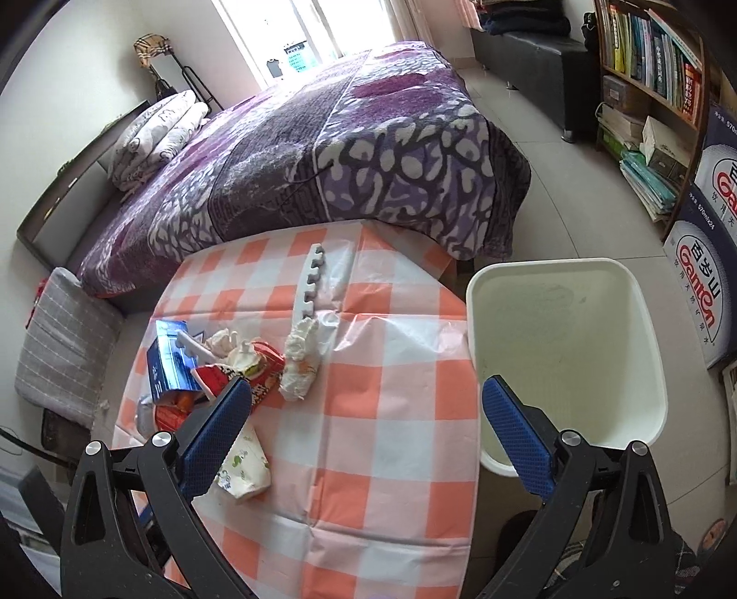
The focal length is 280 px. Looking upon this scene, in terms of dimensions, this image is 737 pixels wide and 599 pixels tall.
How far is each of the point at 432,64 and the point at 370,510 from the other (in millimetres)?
948

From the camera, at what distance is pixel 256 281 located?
0.403 m

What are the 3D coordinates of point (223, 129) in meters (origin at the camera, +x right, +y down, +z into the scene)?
(-0.642, -0.756, 0.966)

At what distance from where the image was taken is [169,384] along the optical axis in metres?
0.283

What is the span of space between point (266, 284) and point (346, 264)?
12.2 centimetres

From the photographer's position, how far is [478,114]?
0.359 metres

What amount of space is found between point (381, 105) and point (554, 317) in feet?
1.549

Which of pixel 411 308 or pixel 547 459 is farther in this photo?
pixel 411 308

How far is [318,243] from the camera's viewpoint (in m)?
0.394

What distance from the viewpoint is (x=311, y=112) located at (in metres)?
0.549

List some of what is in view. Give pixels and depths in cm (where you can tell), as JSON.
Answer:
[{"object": "tissue", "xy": [302, 360], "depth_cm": 28.2}, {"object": "bookshelf", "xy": [654, 60]}, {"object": "white bin", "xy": [567, 350], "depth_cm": 39.3}]

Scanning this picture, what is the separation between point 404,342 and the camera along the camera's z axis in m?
0.285

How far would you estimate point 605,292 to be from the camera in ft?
0.891

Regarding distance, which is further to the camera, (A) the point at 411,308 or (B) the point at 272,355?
(A) the point at 411,308

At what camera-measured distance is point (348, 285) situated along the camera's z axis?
354mm

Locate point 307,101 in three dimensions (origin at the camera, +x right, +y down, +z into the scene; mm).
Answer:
(-167, -550, 630)

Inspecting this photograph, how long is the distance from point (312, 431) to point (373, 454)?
6.8cm

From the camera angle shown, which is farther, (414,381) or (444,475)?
(414,381)
